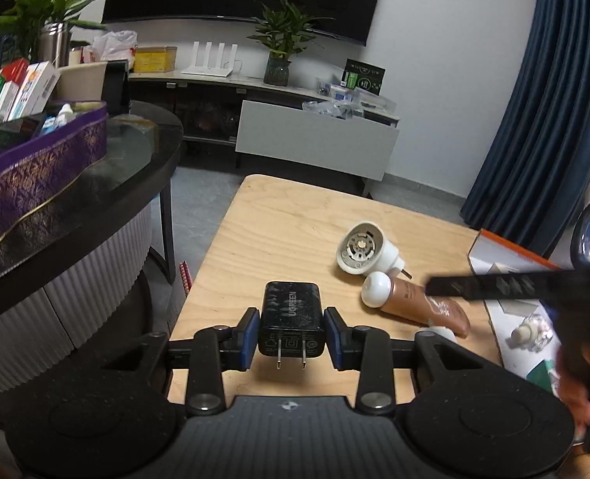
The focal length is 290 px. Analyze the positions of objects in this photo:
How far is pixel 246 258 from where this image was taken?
298 millimetres

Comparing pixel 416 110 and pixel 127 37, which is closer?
pixel 127 37

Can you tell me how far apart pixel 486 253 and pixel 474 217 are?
51.73 inches

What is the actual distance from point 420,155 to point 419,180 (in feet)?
0.55

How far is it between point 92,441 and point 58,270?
0.20 metres

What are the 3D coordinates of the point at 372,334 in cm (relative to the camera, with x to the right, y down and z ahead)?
(2.8, 3.4, 9.8)

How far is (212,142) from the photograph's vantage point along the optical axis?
114.6 centimetres

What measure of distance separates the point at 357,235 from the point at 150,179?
0.23 metres

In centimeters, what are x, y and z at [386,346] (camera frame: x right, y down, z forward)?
(3.0, 3.5, 8.7)

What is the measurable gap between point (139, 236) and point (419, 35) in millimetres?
1539

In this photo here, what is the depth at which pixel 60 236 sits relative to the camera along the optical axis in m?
0.17

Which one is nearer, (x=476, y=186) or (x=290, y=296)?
(x=290, y=296)

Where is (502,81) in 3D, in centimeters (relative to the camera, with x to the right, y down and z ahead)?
(119.1, -92.1, 116.1)

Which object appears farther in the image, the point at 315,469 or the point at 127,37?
the point at 127,37

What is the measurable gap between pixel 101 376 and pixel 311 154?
109.7 centimetres

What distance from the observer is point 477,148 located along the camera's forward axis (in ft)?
4.78

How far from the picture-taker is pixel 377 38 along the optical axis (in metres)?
1.16

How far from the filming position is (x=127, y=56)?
95.6 centimetres

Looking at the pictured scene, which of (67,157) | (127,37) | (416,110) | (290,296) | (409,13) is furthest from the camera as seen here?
(416,110)

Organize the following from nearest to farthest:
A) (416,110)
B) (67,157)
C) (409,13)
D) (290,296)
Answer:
1. (290,296)
2. (67,157)
3. (409,13)
4. (416,110)

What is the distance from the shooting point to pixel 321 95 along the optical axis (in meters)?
1.12

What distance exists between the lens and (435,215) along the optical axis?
149.4 cm

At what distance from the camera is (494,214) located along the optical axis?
126.4 cm
